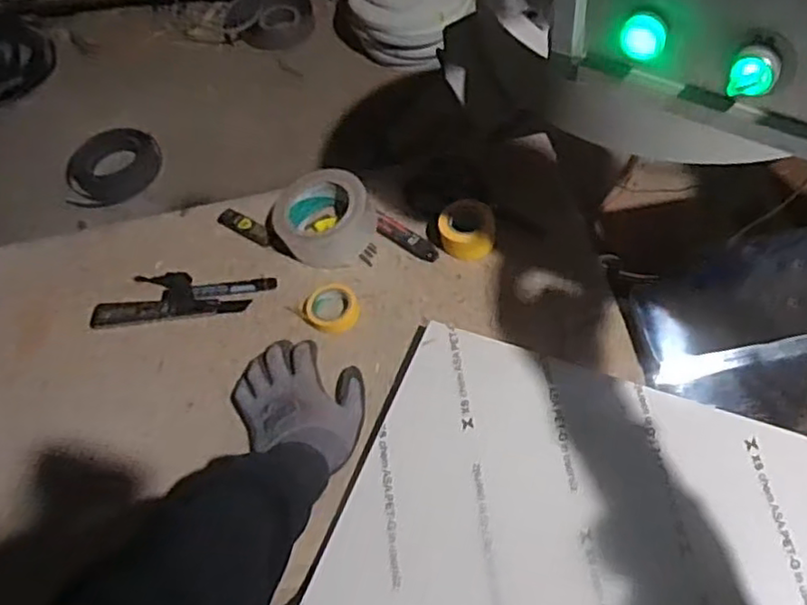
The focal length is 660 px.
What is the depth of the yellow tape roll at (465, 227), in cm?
79.6
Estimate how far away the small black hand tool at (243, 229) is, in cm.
83.5
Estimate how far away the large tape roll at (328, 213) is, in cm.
79.8
